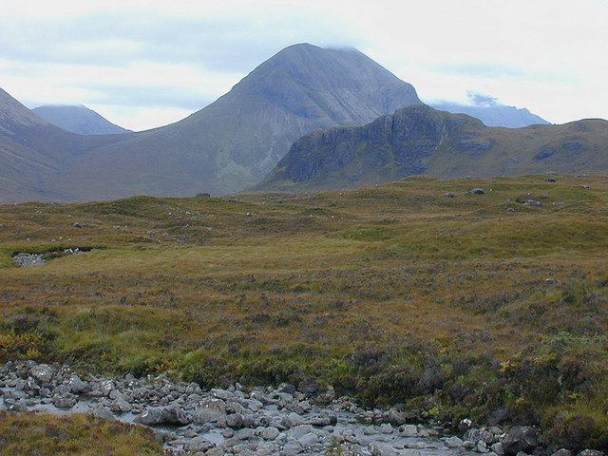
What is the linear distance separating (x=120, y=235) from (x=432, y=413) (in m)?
66.7

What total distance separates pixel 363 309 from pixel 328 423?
1317 cm

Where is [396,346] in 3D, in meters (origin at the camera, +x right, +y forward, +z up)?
(4.23, 22.53, -5.40)

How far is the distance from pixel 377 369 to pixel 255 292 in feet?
57.6

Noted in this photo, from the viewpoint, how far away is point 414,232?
209ft

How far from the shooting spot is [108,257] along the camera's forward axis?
5978 centimetres

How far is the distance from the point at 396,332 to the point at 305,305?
318 inches

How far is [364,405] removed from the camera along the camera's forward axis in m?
19.4

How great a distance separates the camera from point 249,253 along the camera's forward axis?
198 ft

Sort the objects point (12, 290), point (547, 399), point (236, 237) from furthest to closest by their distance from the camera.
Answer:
point (236, 237)
point (12, 290)
point (547, 399)

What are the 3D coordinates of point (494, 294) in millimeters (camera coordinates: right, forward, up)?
(11863, 30750, -4112)

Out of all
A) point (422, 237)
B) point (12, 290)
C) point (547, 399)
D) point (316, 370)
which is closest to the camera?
point (547, 399)

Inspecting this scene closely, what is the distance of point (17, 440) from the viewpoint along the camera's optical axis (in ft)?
48.4

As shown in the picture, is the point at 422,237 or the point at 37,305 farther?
the point at 422,237

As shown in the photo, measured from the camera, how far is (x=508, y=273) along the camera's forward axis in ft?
121

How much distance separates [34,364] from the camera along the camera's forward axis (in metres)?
23.1

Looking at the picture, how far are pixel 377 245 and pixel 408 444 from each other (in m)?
43.0

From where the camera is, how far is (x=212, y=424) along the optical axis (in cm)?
1792

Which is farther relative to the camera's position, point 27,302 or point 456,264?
point 456,264

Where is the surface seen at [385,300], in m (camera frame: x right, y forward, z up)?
(5.44, 33.06, -4.87)

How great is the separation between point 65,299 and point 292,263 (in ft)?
78.1

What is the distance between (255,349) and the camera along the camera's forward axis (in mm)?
24062

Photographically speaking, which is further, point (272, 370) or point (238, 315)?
point (238, 315)
